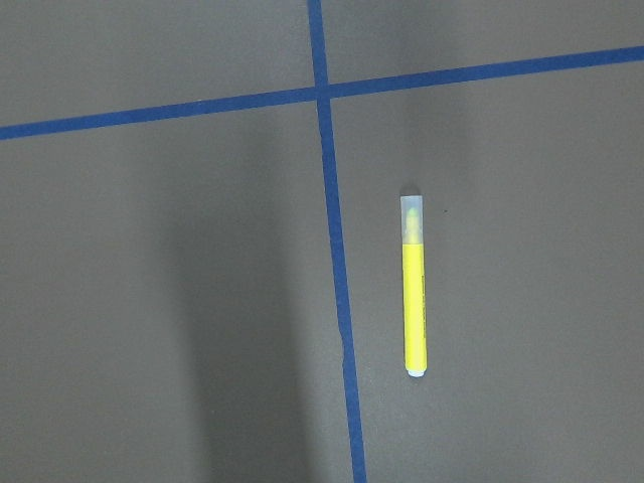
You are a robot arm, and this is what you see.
Q: I need to know if the spot at pixel (x=403, y=112) is closer than 5.9 inches to the camera.
A. Yes B. No
A: B
Q: i need the depth for the spot at pixel (x=364, y=325)
A. 26.5 inches B. 14.0 inches
A: B
Q: The spot at pixel (x=321, y=368) is how far from the camera?
A. 20.6 inches B. 9.8 inches C. 14.2 inches D. 6.8 inches
A: C
Q: Could you work out the distance between the spot at pixel (x=403, y=112) and the spot at pixel (x=223, y=427)?
A. 11.1 inches B. 15.6 inches
A: A
Q: is the spot at pixel (x=452, y=445) closer than 24 inches to the camera
A. Yes B. No
A: A
